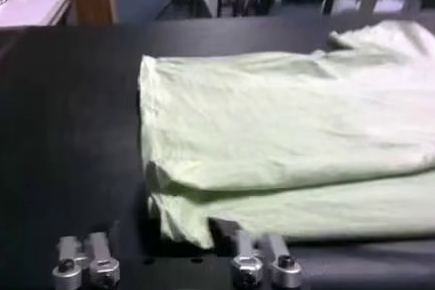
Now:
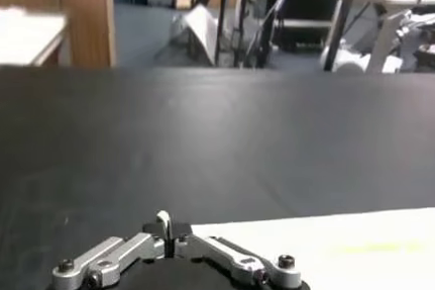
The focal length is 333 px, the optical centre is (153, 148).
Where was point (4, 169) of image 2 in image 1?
[46, 89]
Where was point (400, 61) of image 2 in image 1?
[402, 1]
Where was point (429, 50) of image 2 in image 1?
out of view
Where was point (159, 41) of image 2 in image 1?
[163, 0]
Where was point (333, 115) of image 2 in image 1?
[274, 45]
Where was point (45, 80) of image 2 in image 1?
[63, 35]
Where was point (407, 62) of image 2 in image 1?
[410, 2]
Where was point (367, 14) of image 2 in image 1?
out of view
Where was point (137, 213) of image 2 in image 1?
[130, 105]
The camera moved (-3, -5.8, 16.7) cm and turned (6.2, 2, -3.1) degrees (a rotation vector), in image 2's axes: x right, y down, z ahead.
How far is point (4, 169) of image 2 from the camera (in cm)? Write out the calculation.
Match in image 1: (46, 89)
Lens distortion: small
Corrected for the turn = (46, 89) rotated by (-6.2, -2, 3.1) degrees = (37, 119)
Parallax in y = 119 − 169 = -50 px
Pixels from centre = 119 − 148 = -29 px
Depth = (focal length × move down − pixels from centre × move ahead) ÷ parallax = (333 × (-5.8) − (-29) × 16.7) ÷ (-50) = (-1931.4 − (-484.3)) ÷ (-50) = -1447.1 ÷ (-50) = 28.9 cm
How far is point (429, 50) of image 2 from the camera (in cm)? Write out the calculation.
Match in image 1: out of view, so can't triangulate
Estimated depth ≈ 264.0 cm
